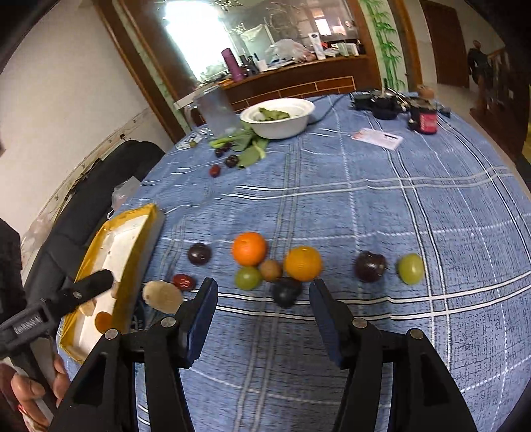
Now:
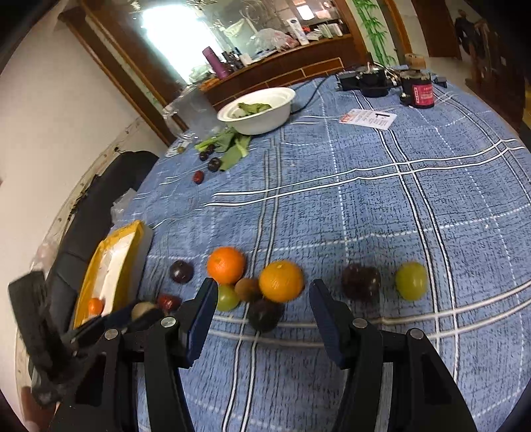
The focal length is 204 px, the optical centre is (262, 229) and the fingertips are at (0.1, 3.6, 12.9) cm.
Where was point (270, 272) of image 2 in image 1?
[295, 254]
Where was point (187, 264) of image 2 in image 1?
[205, 246]
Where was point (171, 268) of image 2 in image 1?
[189, 249]
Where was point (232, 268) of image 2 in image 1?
[257, 251]
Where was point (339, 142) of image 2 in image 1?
[352, 155]
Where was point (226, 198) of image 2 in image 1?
[247, 192]
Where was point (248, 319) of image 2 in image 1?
[268, 298]
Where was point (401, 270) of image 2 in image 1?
[401, 262]
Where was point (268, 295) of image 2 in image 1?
[293, 273]
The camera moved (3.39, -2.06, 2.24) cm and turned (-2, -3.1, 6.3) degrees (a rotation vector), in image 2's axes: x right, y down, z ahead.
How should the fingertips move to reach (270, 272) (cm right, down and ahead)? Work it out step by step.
Same point in image 1: (295, 254)
Lens distortion: small
With the camera's turn undone = (295, 254) rotated by (2, 3.1, -6.3) degrees = (308, 243)
Parallax in x = 308 - 270 = 38 px
Pixels from centre = 308 - 262 = 46 px
Depth = (focal length * move right - pixels from centre * move ahead) / parallax = (204 * 3.39 - 46 * 2.24) / 38 = (691.56 - 103.04) / 38 = 588.52 / 38 = 15.5 cm
Right of the camera = (x - centre x) * depth / focal length = (270 - 262) * 15.5 / 204 = 0.6 cm
Down from the camera = (y - centre y) * depth / focal length = (272 - 229) * 15.5 / 204 = 3.3 cm
Offset = (right, down, depth) - fingertips = (0.6, 3.3, 15.5) - (0.1, 3.6, 12.9) = (0.5, -0.3, 2.6) cm
If I closed now, would that point be between the fingertips? no
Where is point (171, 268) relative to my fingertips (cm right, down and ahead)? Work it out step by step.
Same point in image 1: (189, 249)
Lens distortion: too large to triangulate
Estimated depth ≈ 21.4 cm
Right of the camera ≈ -10.4 cm
Down from the camera ≈ 4.5 cm
Offset = (right, down, depth) - fingertips = (-10.4, 4.5, 21.4) - (0.1, 3.6, 12.9) = (-10.5, 0.9, 8.5) cm
If I closed now, would that point be between the fingertips? no
